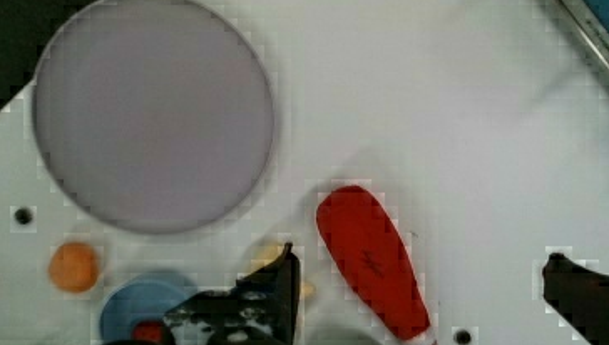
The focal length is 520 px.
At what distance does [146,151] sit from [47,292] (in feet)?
0.569

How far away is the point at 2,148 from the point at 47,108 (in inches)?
2.53

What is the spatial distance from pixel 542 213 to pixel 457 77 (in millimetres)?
161

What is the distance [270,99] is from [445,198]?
0.201m

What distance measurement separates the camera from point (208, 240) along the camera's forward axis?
51.6cm

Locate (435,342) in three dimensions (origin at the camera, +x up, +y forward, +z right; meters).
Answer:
(-0.162, 0.491, 0.126)

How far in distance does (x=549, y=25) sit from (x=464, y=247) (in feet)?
0.787

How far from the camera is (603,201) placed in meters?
0.512

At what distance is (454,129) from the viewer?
517mm

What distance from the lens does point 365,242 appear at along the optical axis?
1.539 feet

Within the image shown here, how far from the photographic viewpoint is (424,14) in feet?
1.684

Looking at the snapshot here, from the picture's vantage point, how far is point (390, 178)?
51.4 cm

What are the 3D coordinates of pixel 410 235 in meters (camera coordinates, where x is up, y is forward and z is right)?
(-0.062, 0.510, 0.106)

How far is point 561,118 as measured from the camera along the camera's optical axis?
1.702 feet

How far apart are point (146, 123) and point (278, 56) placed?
0.144 metres

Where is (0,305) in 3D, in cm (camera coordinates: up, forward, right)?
(-13.2, 52.1, -30.1)

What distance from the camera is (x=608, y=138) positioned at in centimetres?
51.8

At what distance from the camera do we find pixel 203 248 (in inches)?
20.33
